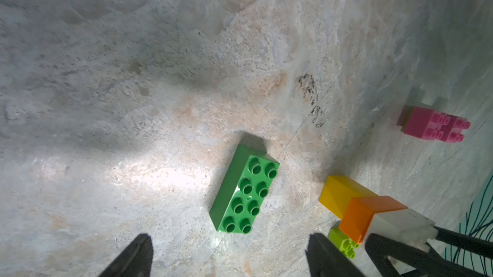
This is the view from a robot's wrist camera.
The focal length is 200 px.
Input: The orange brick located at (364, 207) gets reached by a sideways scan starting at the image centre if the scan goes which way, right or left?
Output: Right
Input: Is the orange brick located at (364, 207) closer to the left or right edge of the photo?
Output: Right
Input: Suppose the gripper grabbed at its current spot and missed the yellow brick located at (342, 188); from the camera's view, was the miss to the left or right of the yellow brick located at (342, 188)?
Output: Left
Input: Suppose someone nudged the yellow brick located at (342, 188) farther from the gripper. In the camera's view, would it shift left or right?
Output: Right
